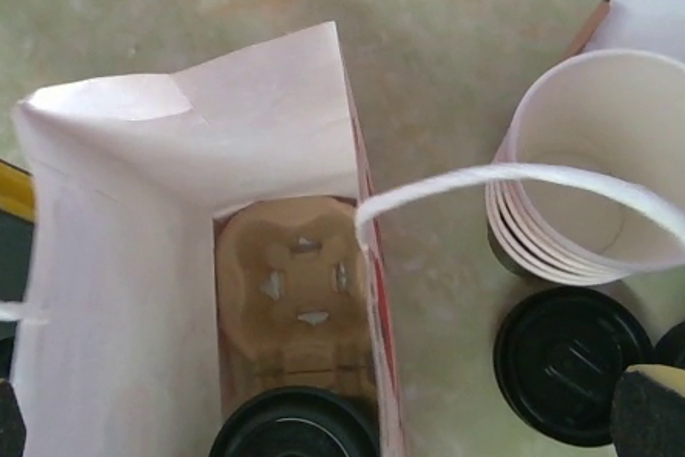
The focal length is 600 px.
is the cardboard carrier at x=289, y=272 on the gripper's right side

No

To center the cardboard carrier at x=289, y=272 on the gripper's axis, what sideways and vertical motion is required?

1.2 cm left, then 15.4 cm down

